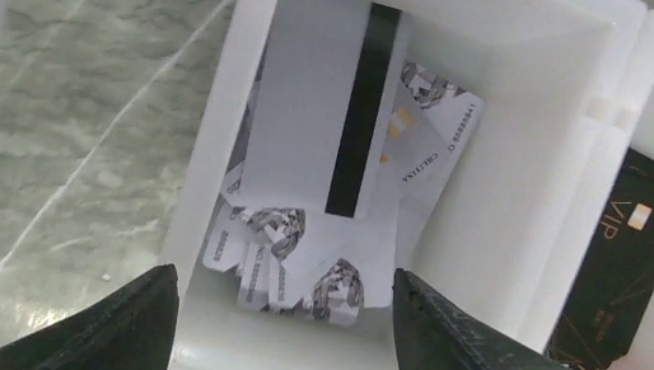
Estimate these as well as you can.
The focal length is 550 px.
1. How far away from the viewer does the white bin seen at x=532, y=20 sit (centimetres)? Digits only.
19.6
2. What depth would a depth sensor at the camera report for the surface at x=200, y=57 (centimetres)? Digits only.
22.8
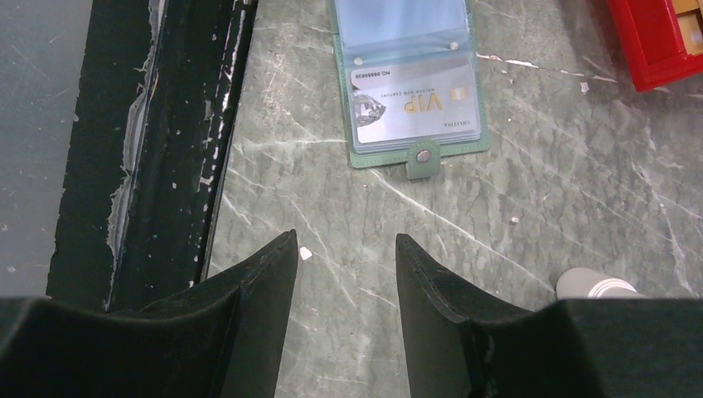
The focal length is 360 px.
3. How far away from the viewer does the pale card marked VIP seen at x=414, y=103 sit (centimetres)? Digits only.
25.9
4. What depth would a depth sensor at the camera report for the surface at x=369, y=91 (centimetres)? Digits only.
26.1
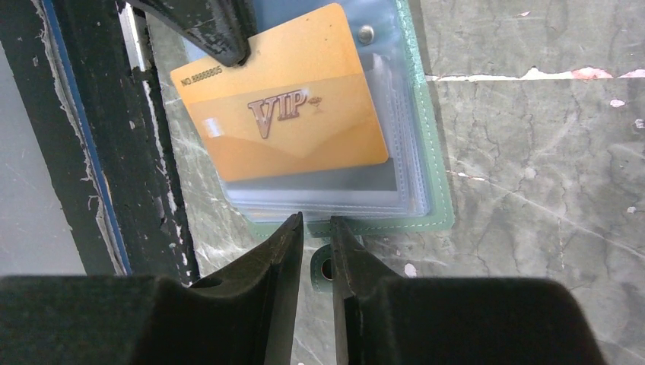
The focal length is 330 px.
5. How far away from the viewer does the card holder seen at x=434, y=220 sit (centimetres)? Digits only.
13.7
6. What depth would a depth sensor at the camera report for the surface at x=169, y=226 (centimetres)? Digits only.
20.9
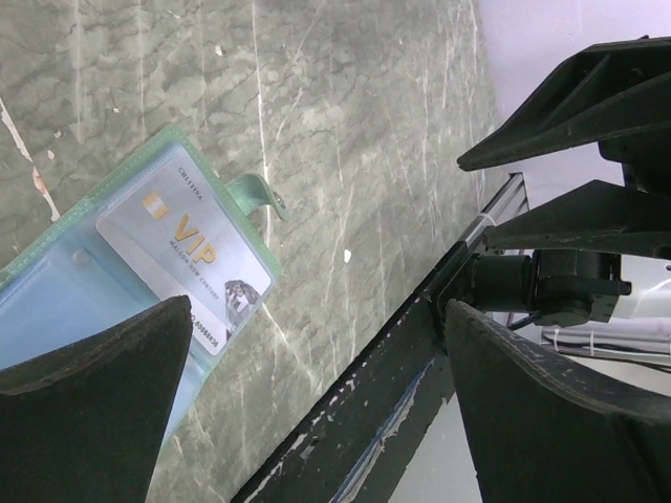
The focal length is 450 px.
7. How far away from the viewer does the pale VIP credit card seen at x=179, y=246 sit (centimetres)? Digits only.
21.1
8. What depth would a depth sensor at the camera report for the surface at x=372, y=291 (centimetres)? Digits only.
36.2
